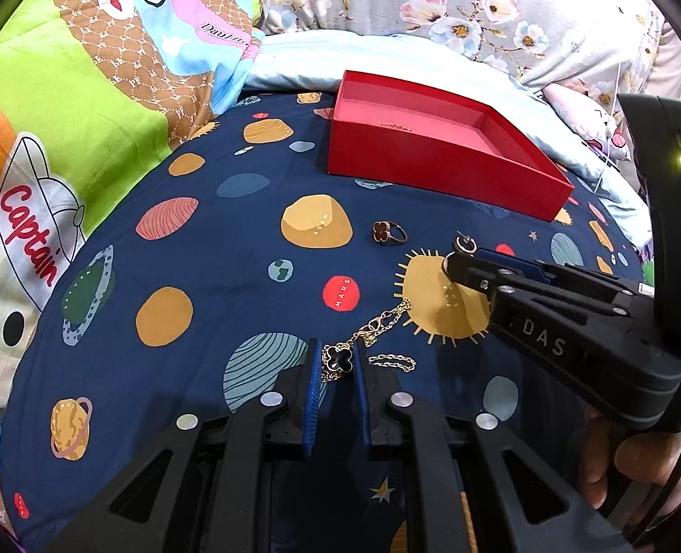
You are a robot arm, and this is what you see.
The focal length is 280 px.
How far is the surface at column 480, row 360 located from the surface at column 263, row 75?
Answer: The straight-line distance between the surface at column 480, row 360 and the surface at column 263, row 75 is 44.9 cm.
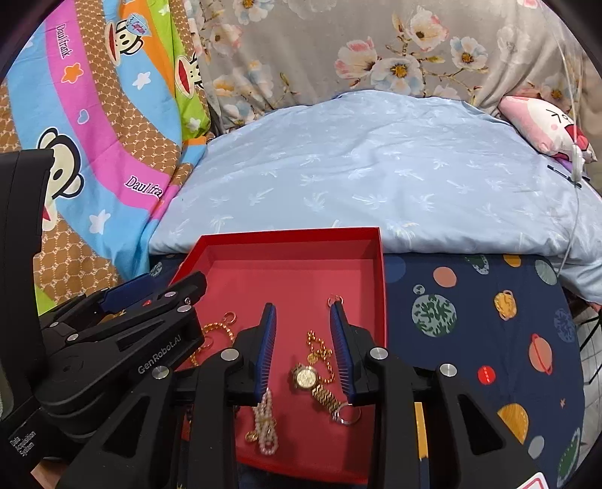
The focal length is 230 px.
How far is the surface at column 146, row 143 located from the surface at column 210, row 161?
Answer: The straight-line distance between the surface at column 146, row 143 and the surface at column 210, row 161 is 20.1 cm.
